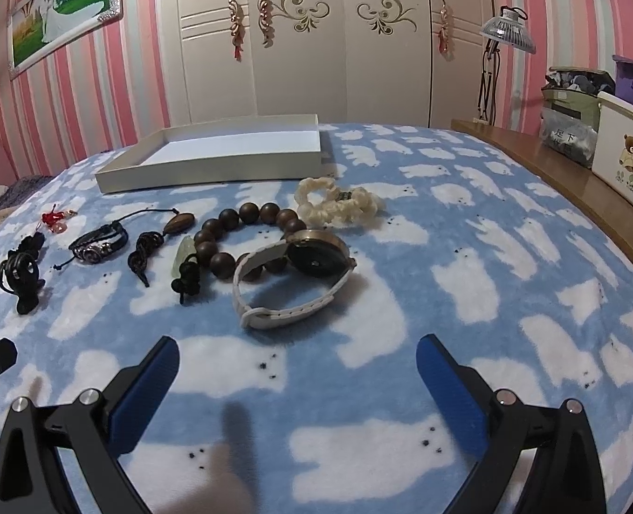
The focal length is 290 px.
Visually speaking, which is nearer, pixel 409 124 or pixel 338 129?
pixel 338 129

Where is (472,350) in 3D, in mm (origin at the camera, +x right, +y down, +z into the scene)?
(94, 56, 147)

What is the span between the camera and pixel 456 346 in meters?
0.150

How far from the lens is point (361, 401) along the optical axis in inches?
5.01

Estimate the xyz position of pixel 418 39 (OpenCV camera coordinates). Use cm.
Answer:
(48.3, -96.8, 95.6)

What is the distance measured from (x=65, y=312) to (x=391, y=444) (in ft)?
0.799

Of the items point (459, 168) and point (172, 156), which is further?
point (172, 156)

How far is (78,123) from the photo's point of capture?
4.705ft

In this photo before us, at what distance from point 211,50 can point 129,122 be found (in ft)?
3.508

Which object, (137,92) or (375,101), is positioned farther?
(137,92)

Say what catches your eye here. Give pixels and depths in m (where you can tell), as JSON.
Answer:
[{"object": "wooden ledge", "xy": [575, 180]}, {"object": "white-strap watch", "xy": [296, 273], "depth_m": 0.203}, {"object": "lamp", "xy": [505, 35]}, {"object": "cream scrunchie", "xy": [338, 203], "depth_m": 0.236}, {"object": "wooden bead bracelet", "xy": [244, 238]}]

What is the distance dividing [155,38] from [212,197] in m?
1.870

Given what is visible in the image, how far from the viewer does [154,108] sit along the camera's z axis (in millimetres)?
1526

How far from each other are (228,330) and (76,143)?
2.455m

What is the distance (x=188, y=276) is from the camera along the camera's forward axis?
0.174m

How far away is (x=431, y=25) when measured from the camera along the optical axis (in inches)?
35.63

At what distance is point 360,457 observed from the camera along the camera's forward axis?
10.4cm

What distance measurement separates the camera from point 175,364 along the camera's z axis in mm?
99
